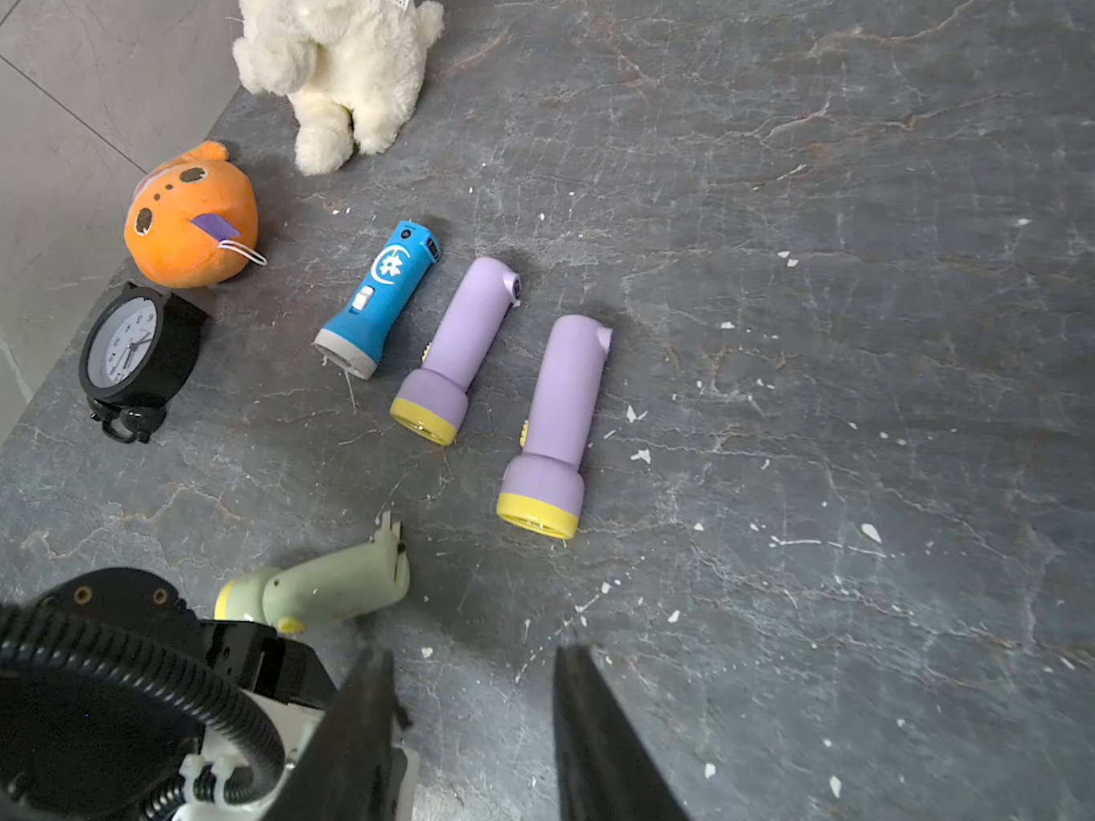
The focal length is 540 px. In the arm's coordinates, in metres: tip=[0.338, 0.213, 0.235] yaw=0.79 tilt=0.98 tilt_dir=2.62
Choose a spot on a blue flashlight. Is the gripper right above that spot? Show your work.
Blue flashlight: at (354, 334)
Where the gripper would land: (632, 659)
Error right in the image ≈ -0.163 m
Error up in the image ≈ 0.187 m
Image right, in the arm's axes = (cos(yaw), sin(yaw)) = (cos(0.79), sin(0.79)) = (0.704, 0.710)
Image up, in the arm's axes = (-sin(yaw), cos(yaw)) = (-0.710, 0.704)
Move = error right × image right + error up × image up = -0.163 × (0.704, 0.710) + 0.187 × (-0.710, 0.704) = (-0.248, 0.016) m
New position = tip + move = (0.338, 0.213) + (-0.248, 0.016) = (0.090, 0.229) m
Distance to move = √((-0.248)² + 0.016²) = 0.249 m
Lined up (within 0.02 m)? 0.249 ≥ 0.02, so no
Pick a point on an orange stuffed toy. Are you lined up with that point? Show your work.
Orange stuffed toy: at (189, 230)
Where the gripper would land: (632, 659)
Error right in the image ≈ -0.311 m
Error up in the image ≈ 0.289 m
Image right, in the arm's axes = (cos(yaw), sin(yaw)) = (cos(0.79), sin(0.79)) = (0.704, 0.710)
Image up, in the arm's axes = (-sin(yaw), cos(yaw)) = (-0.710, 0.704)
Move = error right × image right + error up × image up = -0.311 × (0.704, 0.710) + 0.289 × (-0.710, 0.704) = (-0.424, -0.017) m
New position = tip + move = (0.338, 0.213) + (-0.424, -0.017) = (-0.086, 0.196) m
Distance to move = √((-0.424)² + (-0.017)²) = 0.424 m
Lined up (within 0.02 m)? 0.424 ≥ 0.02, so no
